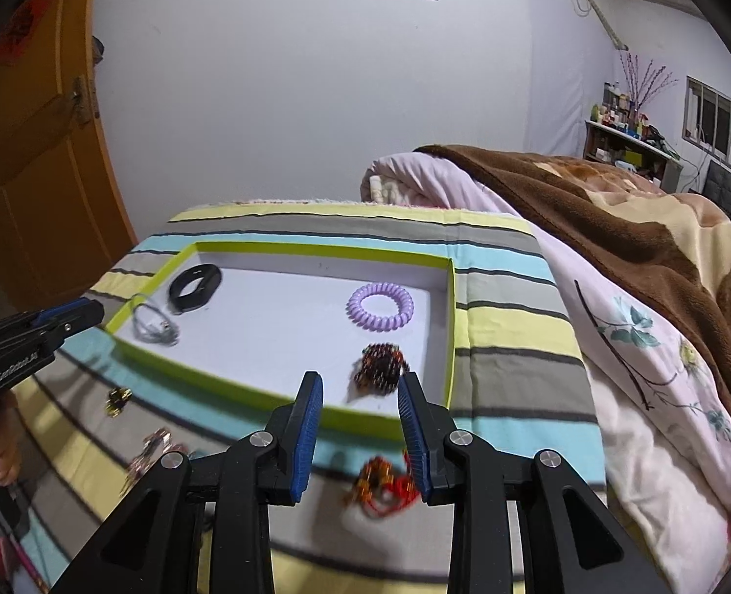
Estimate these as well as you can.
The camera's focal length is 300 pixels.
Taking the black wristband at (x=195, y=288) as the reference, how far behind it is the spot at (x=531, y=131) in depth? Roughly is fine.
about 117 centimeters
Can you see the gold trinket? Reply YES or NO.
YES
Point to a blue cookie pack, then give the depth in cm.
not in the image
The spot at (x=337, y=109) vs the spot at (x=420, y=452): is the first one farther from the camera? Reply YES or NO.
YES
